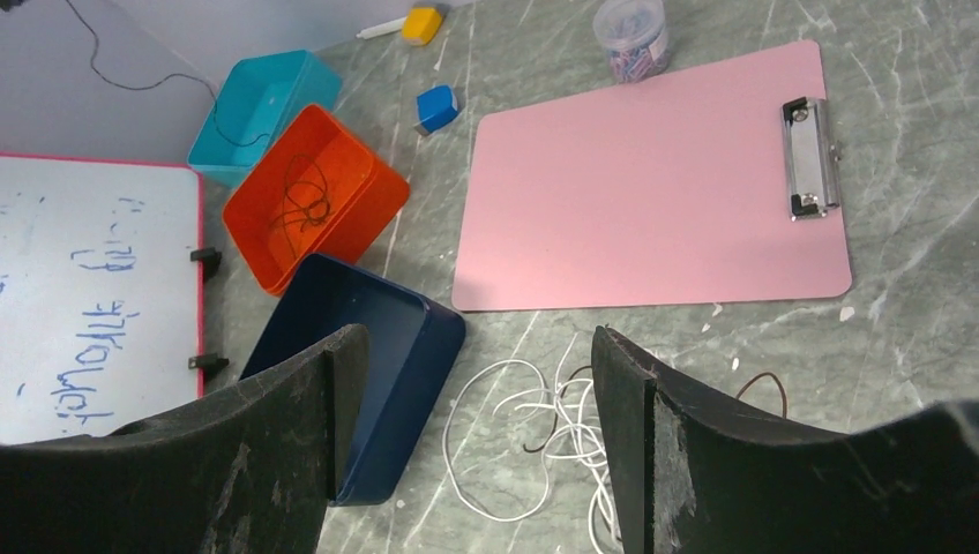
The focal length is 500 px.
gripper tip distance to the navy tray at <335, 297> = 0.426 m
